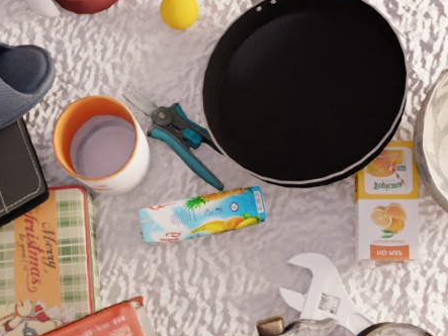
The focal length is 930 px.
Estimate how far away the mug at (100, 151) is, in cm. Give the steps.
Endpoints: (100, 95), (100, 193)
Real span ~ 9.6 cm
Span in the image = 193 - 95 = 98 px
Distance from the camera = focal length * real span / span in the image = 930 * 9.6 / 98 = 91.1 cm
